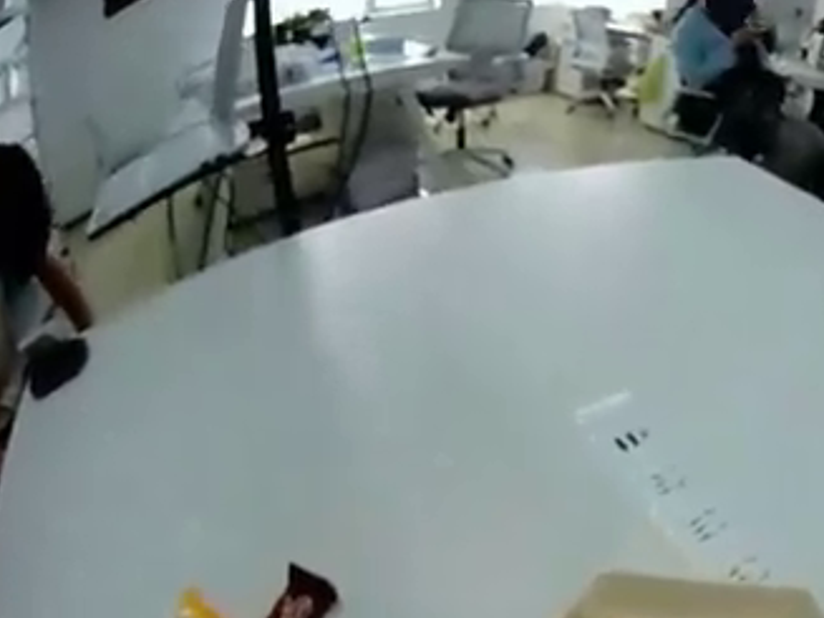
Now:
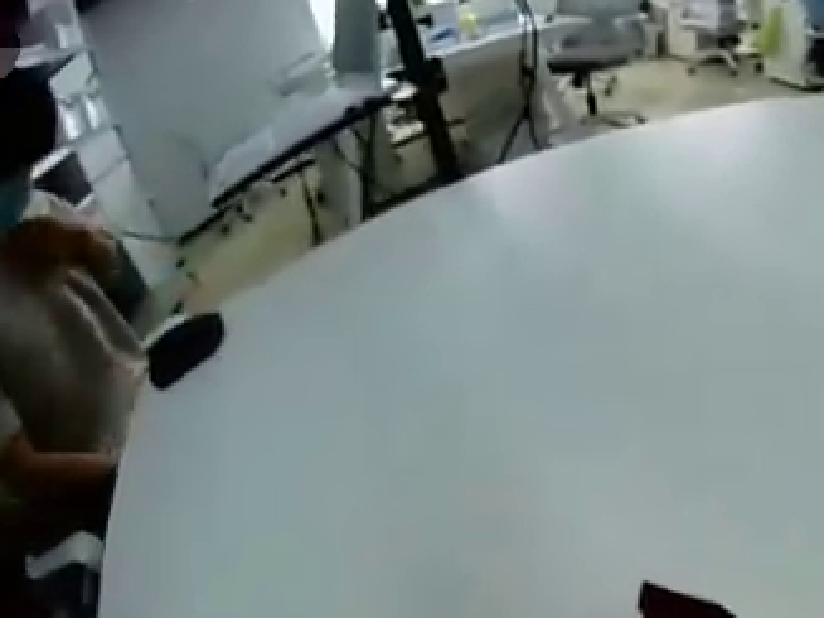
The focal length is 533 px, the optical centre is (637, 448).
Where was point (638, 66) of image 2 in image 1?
[519, 101]
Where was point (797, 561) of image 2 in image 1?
[393, 561]
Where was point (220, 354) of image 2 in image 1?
[84, 376]
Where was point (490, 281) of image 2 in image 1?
[266, 341]
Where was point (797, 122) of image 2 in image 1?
[565, 197]
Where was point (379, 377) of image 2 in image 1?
[182, 411]
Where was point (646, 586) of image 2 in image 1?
[293, 564]
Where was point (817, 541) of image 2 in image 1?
[410, 549]
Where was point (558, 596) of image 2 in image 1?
[254, 569]
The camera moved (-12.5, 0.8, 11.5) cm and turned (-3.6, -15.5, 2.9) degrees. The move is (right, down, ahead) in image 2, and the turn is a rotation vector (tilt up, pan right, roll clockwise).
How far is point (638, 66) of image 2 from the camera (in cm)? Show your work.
Same point in image 1: (519, 101)
Lens distortion: too large to triangulate
Depth ≈ 350.1 cm
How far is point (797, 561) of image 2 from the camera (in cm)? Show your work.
Same point in image 1: (393, 561)
Lens distortion: too large to triangulate
Depth ≈ 20.8 cm
